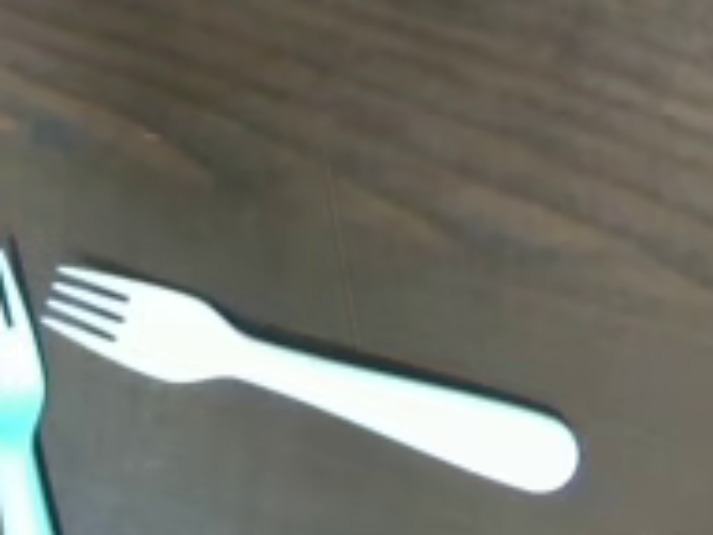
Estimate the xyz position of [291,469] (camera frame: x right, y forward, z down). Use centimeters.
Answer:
(-2.1, 35.8, 6.0)

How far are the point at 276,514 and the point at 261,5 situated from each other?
0.513 ft

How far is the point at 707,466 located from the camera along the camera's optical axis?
1.260 feet

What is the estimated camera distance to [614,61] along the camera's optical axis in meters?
0.400

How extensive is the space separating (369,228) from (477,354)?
0.162 feet

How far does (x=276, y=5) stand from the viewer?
382 millimetres

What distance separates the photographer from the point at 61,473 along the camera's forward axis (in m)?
0.344

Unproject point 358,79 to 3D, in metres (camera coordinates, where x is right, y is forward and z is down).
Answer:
(-0.002, 0.383, -0.058)

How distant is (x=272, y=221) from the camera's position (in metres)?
0.370

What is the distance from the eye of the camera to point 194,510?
35.0 centimetres

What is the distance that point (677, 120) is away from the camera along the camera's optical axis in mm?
401

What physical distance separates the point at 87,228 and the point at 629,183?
166 mm

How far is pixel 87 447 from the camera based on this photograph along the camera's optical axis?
13.66 inches

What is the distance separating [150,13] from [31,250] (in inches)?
3.29

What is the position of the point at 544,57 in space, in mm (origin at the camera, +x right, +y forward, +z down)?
(55, 396, -65)

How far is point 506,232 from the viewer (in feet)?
1.260
